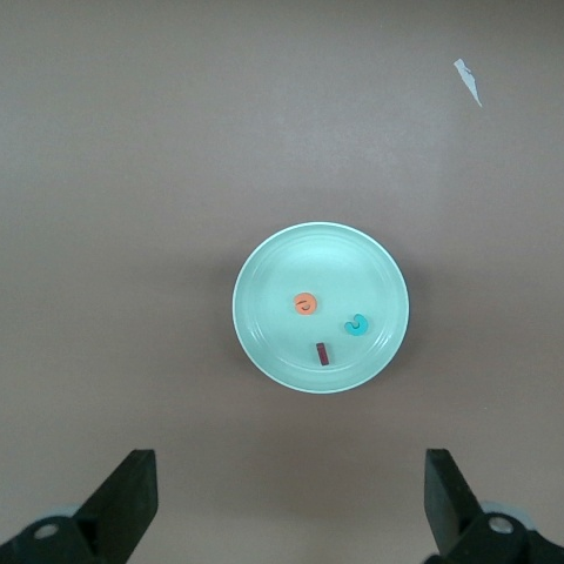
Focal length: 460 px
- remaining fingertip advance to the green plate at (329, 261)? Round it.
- Still 36 cm.
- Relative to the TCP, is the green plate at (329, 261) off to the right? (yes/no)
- Yes
